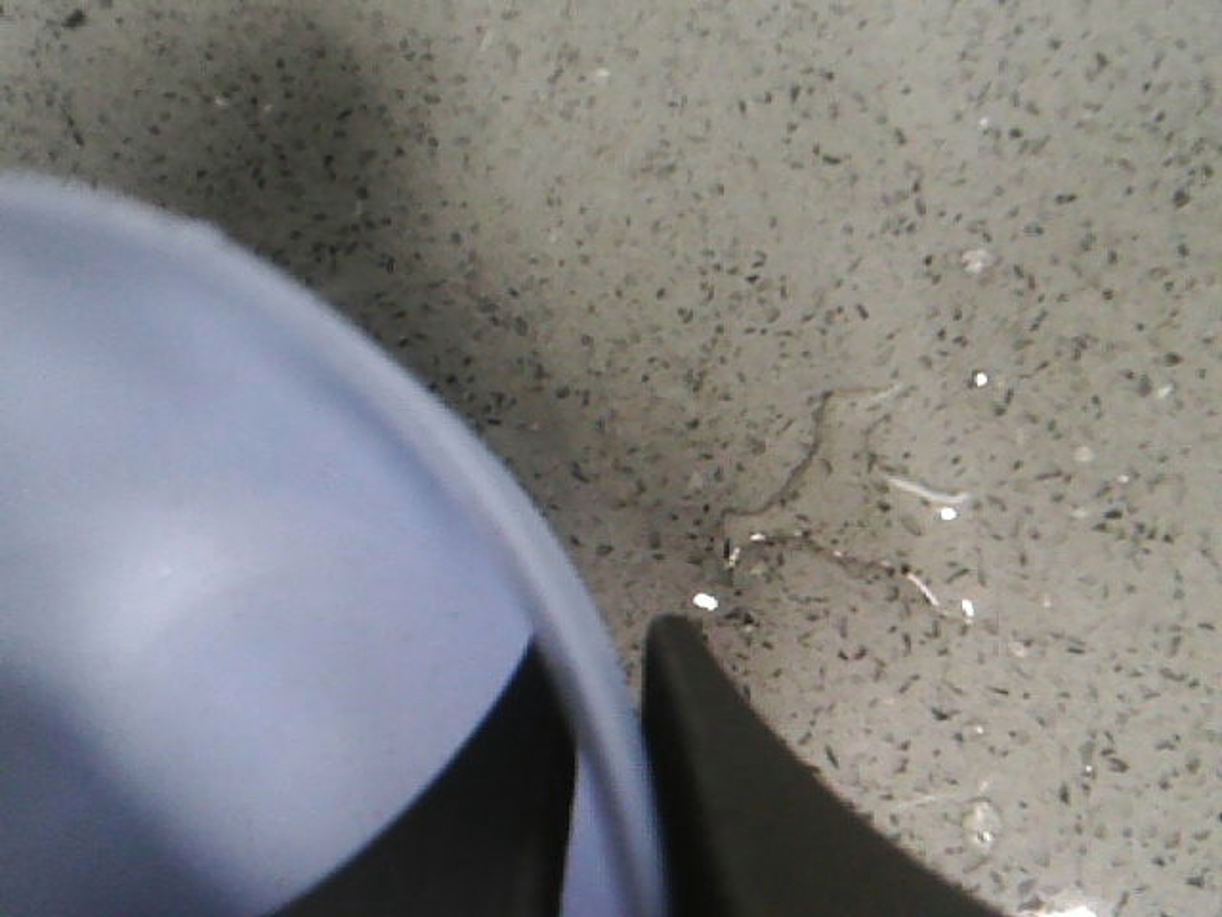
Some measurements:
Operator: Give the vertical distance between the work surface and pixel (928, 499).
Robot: It's 0 millimetres up.
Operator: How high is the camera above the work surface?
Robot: It's 168 millimetres up.
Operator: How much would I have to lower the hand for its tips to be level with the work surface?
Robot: The tips are 48 millimetres up.
